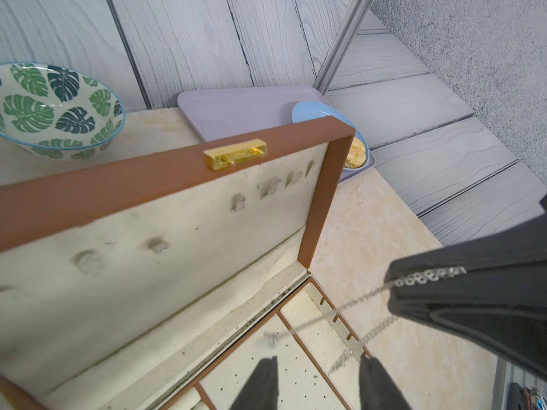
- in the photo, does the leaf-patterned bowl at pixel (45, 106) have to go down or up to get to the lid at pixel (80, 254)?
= down
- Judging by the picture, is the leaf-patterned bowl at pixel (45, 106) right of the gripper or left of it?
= left
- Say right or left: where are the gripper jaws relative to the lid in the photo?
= right
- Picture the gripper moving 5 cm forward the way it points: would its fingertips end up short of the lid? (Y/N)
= N
